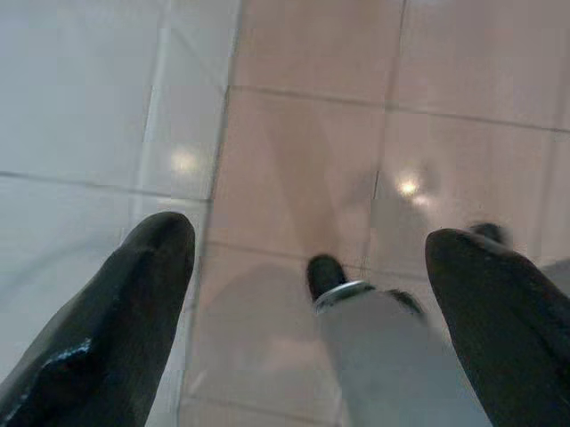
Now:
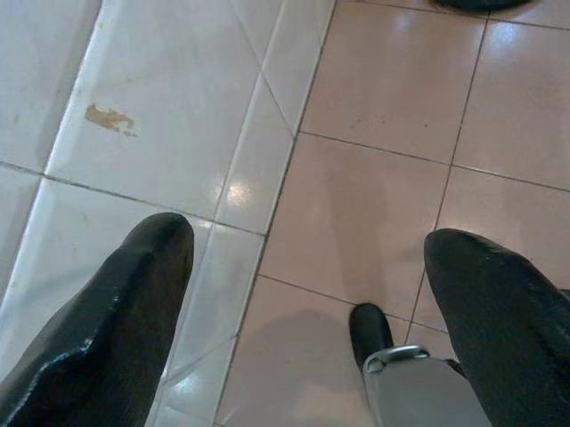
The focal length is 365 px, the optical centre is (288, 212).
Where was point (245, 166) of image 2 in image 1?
[168, 128]
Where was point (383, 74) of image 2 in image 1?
[312, 15]
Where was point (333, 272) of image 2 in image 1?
[282, 230]
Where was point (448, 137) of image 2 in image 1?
[384, 77]
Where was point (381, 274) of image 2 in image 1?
[330, 225]
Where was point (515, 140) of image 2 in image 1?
[449, 74]
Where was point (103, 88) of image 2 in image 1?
out of view
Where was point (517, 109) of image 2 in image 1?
[449, 42]
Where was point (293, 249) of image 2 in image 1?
[239, 211]
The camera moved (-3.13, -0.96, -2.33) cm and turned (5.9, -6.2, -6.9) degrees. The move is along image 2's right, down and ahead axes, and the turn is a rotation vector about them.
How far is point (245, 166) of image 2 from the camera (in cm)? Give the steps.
In image 1: (168, 128)
Lens distortion: small
Without the rotation = (168, 128) rotated by (-5.9, 6.2, 6.9) degrees = (220, 158)
Parallax in x = 220 - 245 = -25 px
Pixels from centre = 220 - 288 = -68 px
Depth = (focal length * move right - pixels from centre * move ahead) / parallax = (365 * (-3.13) - (-68) * (-2.33)) / (-25) = (-1142.45 - 158.44) / (-25) = -1300.89 / (-25) = 52.0 cm
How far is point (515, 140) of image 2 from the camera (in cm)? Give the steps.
In image 1: (449, 74)
Lens distortion: small
Without the rotation = (449, 74) rotated by (-5.9, 6.2, 6.9) degrees = (507, 132)
Parallax in x = 507 - 515 = -8 px, too small to triangulate
Depth by eye ≈ 66.0 cm
